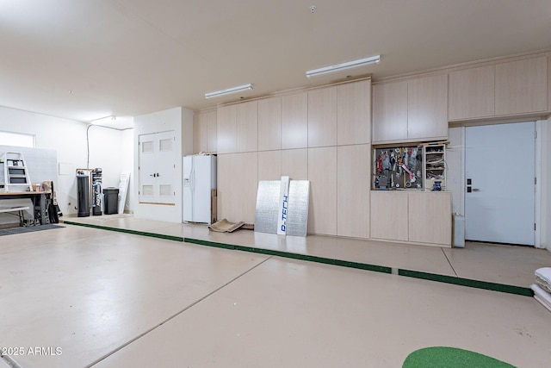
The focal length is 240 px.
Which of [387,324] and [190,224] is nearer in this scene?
[387,324]

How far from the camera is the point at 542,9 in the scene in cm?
283

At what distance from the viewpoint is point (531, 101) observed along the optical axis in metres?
3.81

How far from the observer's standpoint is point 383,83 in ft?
15.6

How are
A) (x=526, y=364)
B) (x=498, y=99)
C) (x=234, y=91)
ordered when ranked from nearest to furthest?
(x=526, y=364)
(x=498, y=99)
(x=234, y=91)

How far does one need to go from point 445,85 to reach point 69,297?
612 centimetres

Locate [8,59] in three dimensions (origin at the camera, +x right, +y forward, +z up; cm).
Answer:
(-437, 395, 203)

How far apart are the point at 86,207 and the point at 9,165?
2146mm

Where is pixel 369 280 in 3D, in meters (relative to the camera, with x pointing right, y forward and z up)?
(1.12, 2.88, -1.15)

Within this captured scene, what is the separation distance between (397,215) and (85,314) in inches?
179

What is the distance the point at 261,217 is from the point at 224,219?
1.09m

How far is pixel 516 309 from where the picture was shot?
2229mm

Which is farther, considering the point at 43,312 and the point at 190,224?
the point at 190,224

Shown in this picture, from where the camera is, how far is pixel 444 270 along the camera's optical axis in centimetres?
297

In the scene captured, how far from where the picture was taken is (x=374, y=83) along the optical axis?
482 cm

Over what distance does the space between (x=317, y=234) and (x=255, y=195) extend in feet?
5.65

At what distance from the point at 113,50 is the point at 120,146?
655cm

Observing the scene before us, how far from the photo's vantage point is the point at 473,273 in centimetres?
286

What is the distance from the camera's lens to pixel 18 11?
2.83m

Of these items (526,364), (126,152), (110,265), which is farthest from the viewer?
(126,152)

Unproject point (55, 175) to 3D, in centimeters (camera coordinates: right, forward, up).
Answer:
(-668, 735, 26)

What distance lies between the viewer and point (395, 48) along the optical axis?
12.2ft

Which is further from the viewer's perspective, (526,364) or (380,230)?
(380,230)
